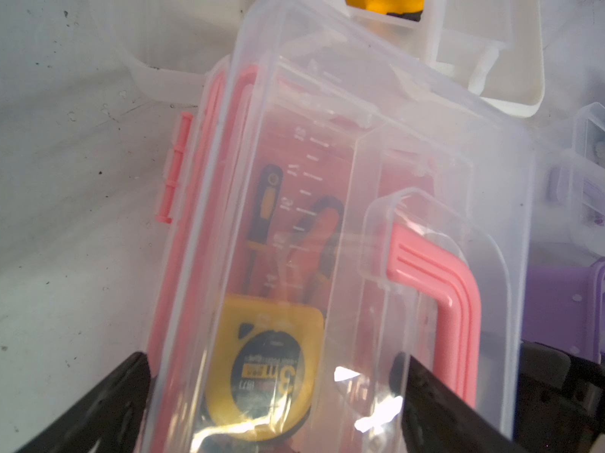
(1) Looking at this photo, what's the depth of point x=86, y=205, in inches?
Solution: Roughly 5.8 in.
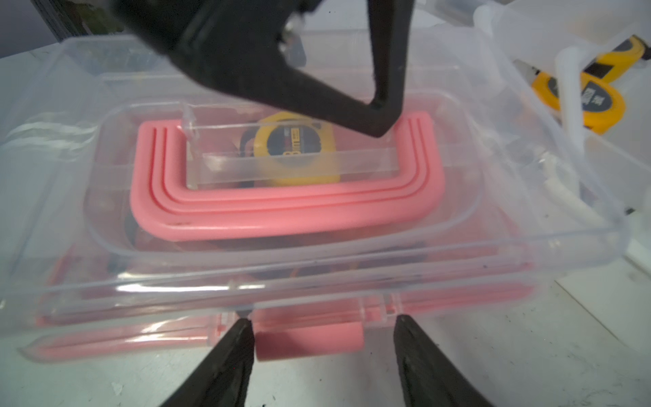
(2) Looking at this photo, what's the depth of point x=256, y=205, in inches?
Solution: Roughly 3.6 in.
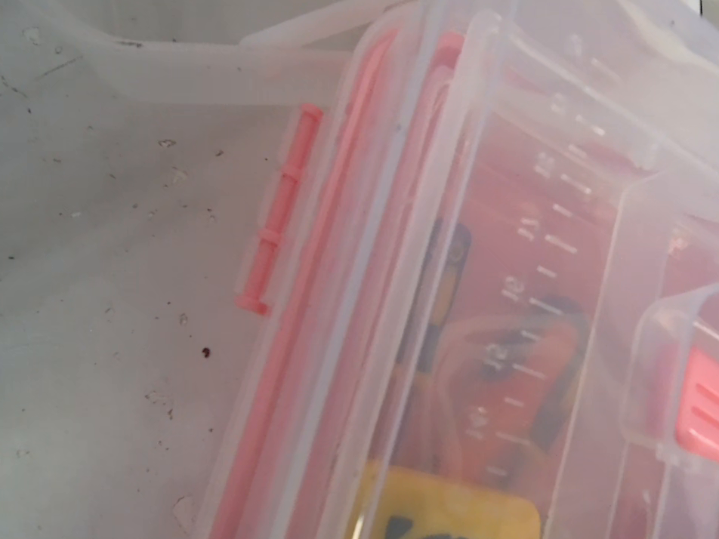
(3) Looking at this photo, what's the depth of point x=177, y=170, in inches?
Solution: Roughly 7.6 in.
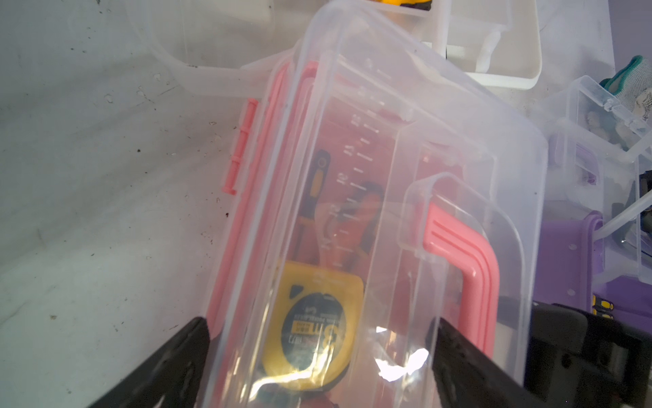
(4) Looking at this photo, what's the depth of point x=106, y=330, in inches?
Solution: Roughly 5.9 in.
